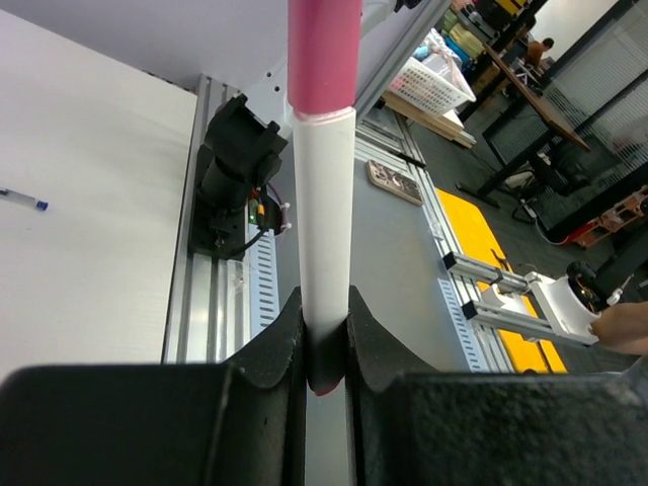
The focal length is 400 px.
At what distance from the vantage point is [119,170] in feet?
1.609

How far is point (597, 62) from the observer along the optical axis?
408.6cm

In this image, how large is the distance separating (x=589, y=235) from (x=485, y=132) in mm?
1614

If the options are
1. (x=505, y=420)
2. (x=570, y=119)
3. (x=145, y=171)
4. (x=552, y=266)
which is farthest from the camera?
(x=570, y=119)

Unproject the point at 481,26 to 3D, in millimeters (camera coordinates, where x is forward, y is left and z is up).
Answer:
(4342, -1673, 2405)

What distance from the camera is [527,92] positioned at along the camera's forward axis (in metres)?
3.119

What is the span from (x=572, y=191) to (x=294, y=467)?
4.505 m

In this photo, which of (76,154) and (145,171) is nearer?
(76,154)

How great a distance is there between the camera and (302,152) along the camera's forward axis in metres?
0.081

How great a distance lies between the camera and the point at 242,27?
2.212 feet

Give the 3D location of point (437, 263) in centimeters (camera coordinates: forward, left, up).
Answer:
(78.1, -21.2, -3.8)

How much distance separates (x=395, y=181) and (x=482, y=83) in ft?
13.097

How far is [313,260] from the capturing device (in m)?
0.096

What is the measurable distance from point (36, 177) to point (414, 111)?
897 mm

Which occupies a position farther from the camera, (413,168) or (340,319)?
(413,168)

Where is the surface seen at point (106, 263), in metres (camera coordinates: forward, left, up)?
(0.409, 0.231, -0.020)

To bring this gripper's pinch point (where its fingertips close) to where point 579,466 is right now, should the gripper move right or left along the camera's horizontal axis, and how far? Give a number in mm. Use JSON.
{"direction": "right", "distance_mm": 21}

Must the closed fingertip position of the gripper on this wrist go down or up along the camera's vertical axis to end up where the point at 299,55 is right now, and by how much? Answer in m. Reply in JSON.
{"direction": "up", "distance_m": 0.052}

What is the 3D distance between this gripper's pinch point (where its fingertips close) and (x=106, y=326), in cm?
31.1

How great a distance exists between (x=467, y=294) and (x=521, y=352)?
38.55 inches

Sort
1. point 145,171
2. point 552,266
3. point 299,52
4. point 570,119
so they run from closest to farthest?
point 299,52 < point 145,171 < point 552,266 < point 570,119

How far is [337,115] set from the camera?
0.077 meters

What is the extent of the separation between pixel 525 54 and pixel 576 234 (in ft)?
6.247

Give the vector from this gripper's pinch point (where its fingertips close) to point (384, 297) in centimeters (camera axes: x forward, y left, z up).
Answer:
(47.8, -8.7, -6.4)

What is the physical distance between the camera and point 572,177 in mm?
3850

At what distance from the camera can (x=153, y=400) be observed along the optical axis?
33 mm

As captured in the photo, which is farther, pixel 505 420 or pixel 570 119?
pixel 570 119
